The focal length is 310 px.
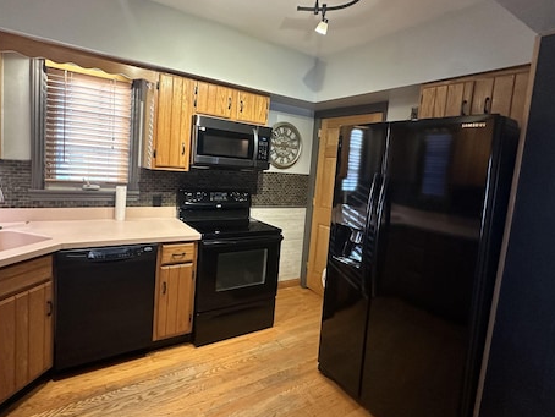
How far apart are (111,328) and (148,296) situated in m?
0.30

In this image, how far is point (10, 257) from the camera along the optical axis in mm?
1501

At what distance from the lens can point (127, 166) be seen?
2538 mm

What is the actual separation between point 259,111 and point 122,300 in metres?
1.91

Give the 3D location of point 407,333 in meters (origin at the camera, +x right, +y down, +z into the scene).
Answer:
(0.70, 0.67, 1.78)

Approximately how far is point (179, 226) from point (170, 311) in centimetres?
64

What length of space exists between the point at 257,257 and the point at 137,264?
0.99 meters

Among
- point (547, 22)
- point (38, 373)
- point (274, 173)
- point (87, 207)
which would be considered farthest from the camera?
point (274, 173)

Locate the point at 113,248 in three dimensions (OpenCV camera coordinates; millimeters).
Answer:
(-1087, 260, 1985)

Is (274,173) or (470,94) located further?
(274,173)

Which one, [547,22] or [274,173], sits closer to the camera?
[547,22]

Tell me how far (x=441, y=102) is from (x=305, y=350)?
7.03 ft

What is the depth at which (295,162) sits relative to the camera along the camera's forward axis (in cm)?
360

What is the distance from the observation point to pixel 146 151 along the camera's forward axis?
2.46 m

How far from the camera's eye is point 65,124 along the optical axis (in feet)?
7.25

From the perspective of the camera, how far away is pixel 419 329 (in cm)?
173

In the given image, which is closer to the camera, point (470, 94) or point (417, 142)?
point (417, 142)

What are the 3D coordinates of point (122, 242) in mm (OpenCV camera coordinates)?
(-1034, 222, 2010)

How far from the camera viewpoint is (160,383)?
206 cm

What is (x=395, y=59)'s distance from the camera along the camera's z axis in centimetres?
242

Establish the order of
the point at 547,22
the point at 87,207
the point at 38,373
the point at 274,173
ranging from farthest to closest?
the point at 274,173 > the point at 87,207 > the point at 38,373 > the point at 547,22

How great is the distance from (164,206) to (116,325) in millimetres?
1042

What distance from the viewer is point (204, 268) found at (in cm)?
239
